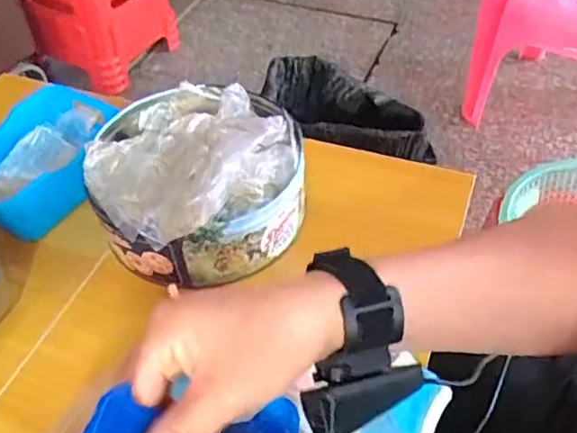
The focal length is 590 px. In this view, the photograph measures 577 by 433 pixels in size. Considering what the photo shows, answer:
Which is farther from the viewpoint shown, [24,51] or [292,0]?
[292,0]

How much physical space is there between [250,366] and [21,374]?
24.8cm

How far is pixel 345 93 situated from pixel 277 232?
52.4cm

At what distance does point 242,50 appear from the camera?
1493 mm

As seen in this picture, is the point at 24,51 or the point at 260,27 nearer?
the point at 24,51

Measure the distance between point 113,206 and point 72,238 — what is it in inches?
3.94

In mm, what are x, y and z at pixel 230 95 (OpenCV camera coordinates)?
(-55, -114, 558)

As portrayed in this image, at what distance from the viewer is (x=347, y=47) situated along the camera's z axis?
150.8 cm

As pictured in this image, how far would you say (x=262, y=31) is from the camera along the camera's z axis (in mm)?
1589

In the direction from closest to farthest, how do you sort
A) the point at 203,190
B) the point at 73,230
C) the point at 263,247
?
the point at 203,190, the point at 263,247, the point at 73,230

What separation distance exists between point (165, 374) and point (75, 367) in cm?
20.0

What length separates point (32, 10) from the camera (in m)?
1.309

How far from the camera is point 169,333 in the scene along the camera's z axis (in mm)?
291

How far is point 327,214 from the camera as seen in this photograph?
0.543 meters

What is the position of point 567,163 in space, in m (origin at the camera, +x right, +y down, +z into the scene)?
(0.362, -0.069, 0.761)

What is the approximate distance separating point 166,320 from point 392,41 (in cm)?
137.9

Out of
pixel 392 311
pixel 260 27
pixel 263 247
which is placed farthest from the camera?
pixel 260 27

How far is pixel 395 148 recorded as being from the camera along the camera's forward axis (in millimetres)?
790

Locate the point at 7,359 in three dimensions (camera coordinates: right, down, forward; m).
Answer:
(-0.220, 0.112, 0.465)

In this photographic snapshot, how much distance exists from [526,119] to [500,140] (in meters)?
0.091

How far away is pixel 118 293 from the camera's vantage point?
500 mm

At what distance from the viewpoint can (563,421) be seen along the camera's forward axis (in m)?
0.479

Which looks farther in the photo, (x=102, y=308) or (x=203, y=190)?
(x=102, y=308)
